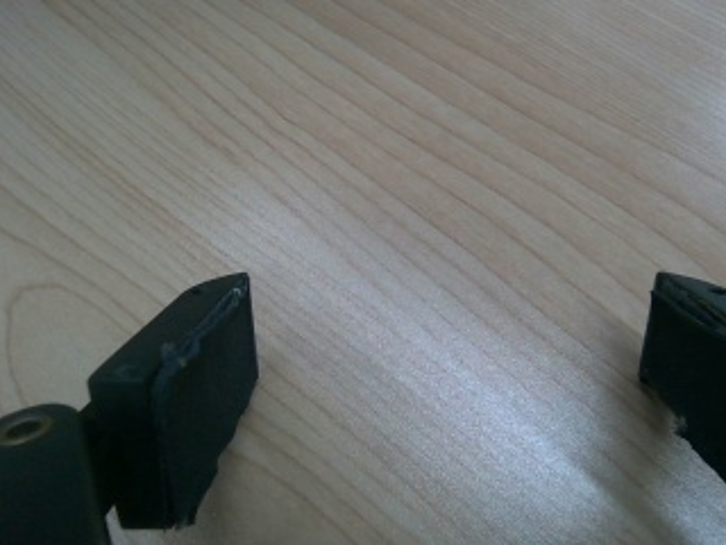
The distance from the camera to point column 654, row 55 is 14.1 centimetres.
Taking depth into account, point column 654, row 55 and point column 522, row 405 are 11.7 centimetres apart.
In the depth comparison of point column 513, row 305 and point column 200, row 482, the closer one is point column 200, row 482.
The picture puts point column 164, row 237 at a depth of 12.3 centimetres.
